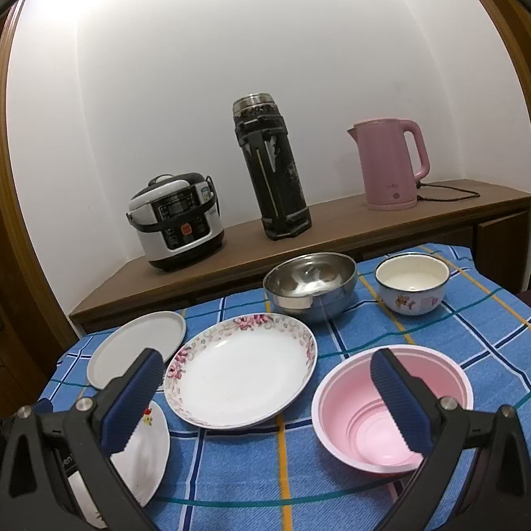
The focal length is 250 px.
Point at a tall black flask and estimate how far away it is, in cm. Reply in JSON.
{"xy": [260, 128], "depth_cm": 44.1}
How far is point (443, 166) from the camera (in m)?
0.744
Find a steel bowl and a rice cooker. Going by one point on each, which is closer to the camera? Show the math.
Steel bowl: pixel (312, 286), depth ≈ 36.3 cm
Rice cooker: pixel (174, 214), depth ≈ 50.5 cm
Comparison: 36.3 < 50.5
Closer: steel bowl
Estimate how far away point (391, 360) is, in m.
0.091
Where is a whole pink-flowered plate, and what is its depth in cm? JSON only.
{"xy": [244, 367], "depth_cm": 28.4}
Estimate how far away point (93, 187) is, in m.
0.700
